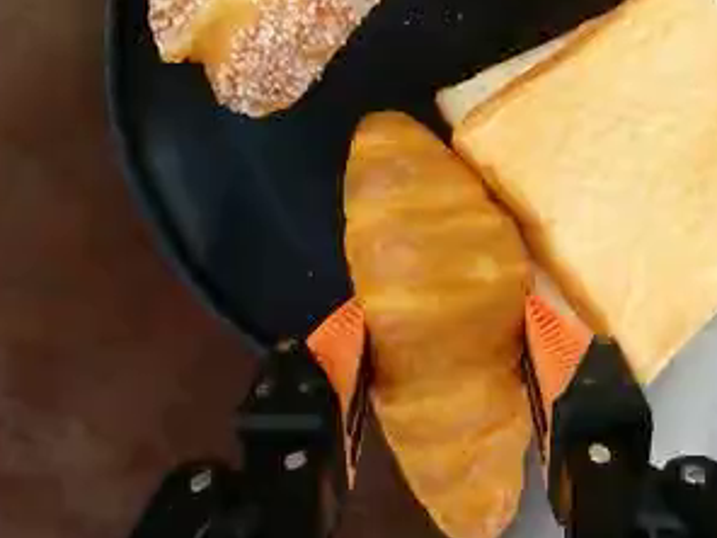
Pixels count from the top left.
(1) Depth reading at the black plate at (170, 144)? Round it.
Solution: About 8 in.
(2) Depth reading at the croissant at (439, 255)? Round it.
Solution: About 7 in.
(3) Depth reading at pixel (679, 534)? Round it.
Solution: About 4 in.
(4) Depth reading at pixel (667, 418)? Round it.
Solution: About 10 in.
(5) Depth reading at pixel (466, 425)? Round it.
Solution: About 7 in.
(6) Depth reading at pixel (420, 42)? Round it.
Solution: About 8 in.
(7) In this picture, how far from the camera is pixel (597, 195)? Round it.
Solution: About 7 in.
